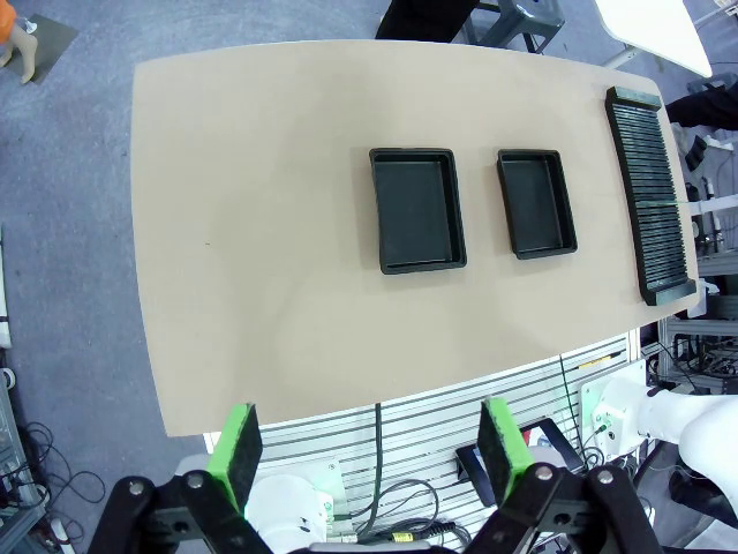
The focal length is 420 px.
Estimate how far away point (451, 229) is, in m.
0.650
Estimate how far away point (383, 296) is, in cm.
63.0
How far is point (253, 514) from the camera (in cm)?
58.2
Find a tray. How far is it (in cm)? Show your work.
Location: (421, 233)
Edge pixels: (378, 212), (458, 204)
Apparent size = sqrt((458 - 378)^2 + (212 - 204)^2) = 80 px
Real size ≈ 12.8 cm
Depth = focal length * real size / apparent size = 420 * 12.8 / 80 = 67.2 cm
